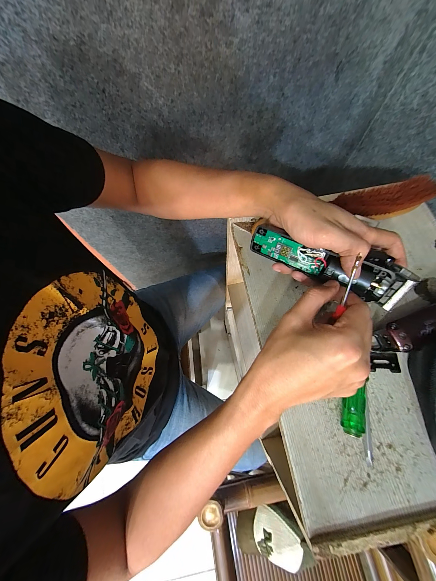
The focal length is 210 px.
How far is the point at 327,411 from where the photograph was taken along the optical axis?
236 millimetres

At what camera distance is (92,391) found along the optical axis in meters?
0.244

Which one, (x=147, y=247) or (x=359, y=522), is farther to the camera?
(x=147, y=247)

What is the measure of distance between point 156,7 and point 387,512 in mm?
621

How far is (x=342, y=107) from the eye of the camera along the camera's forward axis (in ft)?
1.425

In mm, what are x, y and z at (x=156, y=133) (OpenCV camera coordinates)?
(-118, -302, 404)

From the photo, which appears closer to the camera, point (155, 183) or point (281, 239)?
point (281, 239)

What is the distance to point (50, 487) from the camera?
18.9cm

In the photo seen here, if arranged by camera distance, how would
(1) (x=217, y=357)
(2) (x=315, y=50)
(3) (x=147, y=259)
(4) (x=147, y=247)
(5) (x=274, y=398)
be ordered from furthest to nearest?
(1) (x=217, y=357), (3) (x=147, y=259), (4) (x=147, y=247), (2) (x=315, y=50), (5) (x=274, y=398)

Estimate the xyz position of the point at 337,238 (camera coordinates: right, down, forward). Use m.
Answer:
(0.110, -0.047, 0.192)

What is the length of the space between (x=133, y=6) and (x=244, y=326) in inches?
21.69

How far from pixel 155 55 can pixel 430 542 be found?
899 millimetres

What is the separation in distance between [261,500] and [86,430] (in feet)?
1.929

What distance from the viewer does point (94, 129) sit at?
0.371 m

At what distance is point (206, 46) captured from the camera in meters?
0.305

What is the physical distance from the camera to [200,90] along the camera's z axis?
35.1 cm

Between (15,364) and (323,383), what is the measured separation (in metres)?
0.257

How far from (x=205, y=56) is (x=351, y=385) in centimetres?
47.2

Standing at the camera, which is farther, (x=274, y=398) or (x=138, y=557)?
(x=138, y=557)

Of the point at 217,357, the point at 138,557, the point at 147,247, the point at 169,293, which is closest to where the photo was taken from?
the point at 138,557

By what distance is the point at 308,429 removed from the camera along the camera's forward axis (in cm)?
23.1

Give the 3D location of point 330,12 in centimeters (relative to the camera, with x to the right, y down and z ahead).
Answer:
(16.3, -40.2, 30.2)

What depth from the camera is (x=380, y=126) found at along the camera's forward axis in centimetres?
40.5
